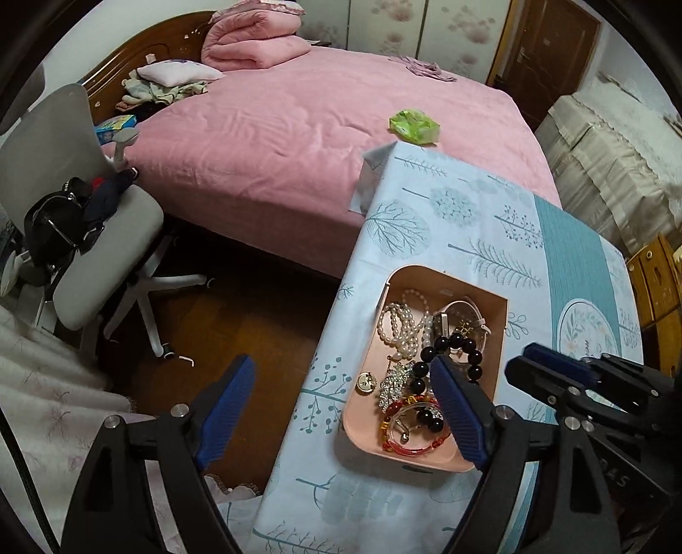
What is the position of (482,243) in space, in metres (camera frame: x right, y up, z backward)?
(0.202, 0.065, -0.329)

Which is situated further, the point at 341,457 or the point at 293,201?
the point at 293,201

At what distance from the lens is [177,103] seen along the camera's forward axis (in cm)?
82.6

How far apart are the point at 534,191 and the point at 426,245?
24.41 inches

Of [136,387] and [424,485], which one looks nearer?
[424,485]

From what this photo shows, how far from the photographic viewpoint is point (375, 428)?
0.710 feet

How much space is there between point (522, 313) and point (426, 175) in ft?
0.86

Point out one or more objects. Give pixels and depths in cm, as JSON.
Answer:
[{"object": "table", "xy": [469, 222], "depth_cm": 34.7}]

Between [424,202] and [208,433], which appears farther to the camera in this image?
[424,202]

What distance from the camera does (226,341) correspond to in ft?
2.95

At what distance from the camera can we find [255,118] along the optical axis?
0.71 m

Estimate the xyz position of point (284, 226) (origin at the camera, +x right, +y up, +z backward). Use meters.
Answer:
(-0.145, 0.163, -0.661)

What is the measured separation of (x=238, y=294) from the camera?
98.0cm

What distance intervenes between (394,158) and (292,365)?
2.382 feet

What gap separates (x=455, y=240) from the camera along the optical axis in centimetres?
32.8

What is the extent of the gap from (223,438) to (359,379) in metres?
0.17

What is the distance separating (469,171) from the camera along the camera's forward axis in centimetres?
41.2

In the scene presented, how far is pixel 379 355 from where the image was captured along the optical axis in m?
0.25
